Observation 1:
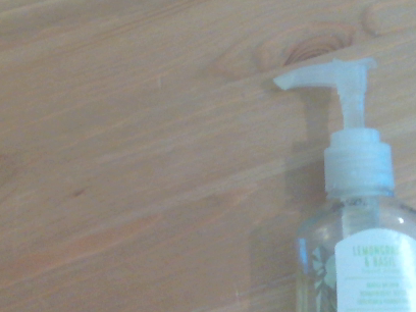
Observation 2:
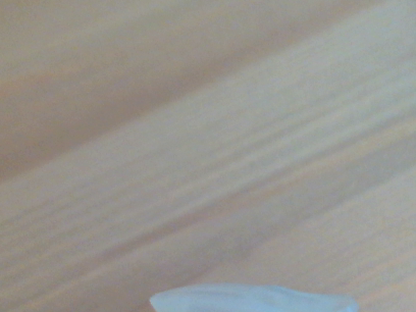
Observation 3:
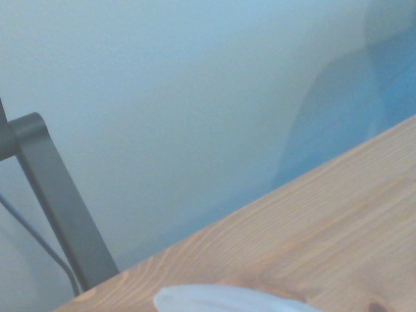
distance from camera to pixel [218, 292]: 37 centimetres
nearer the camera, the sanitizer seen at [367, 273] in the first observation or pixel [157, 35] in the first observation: the sanitizer seen at [367, 273] in the first observation
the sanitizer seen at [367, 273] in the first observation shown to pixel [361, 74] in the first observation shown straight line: 9 centimetres
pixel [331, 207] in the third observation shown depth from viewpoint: 44 centimetres
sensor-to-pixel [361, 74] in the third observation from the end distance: 27 centimetres
